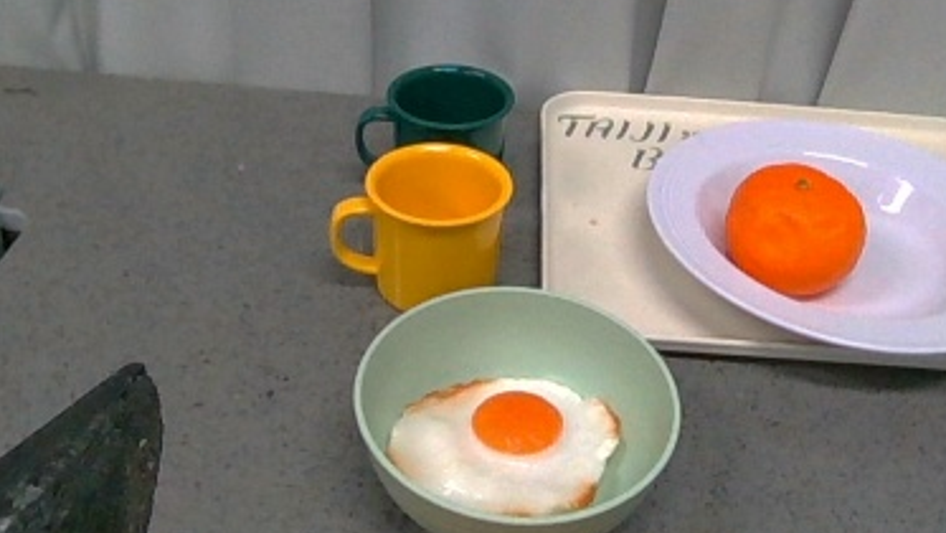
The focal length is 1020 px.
**Question:** Distance of the orange @ (795, 227) from the lens in inches? Spell it out.
**Answer:** twenty-one inches

**Question:** How wide is the orange @ (795, 227), so I know how far to open the claw in inches? Spell it out.
**Answer:** three inches

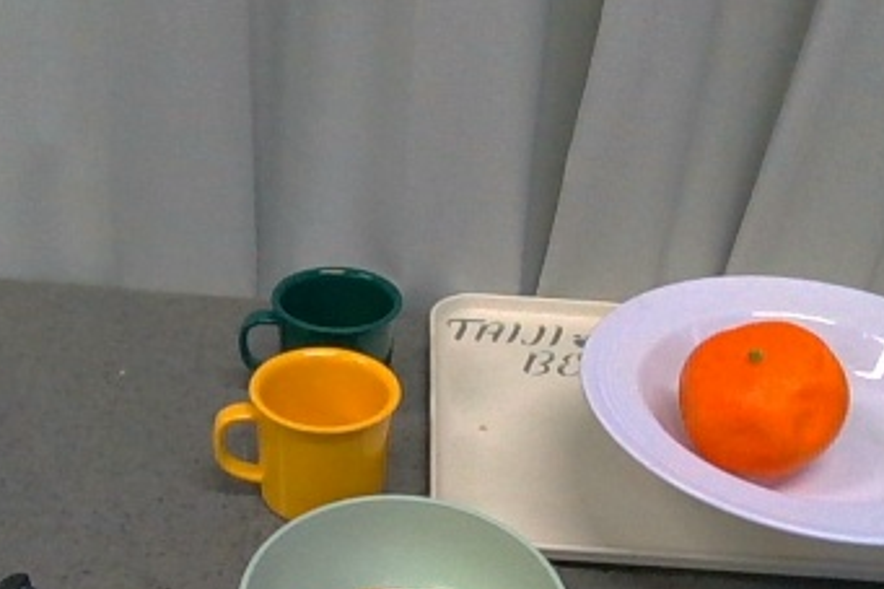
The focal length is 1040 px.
**Question:** Distance of the orange @ (763, 385) from the lens in inches? Spell it out.
**Answer:** nineteen inches

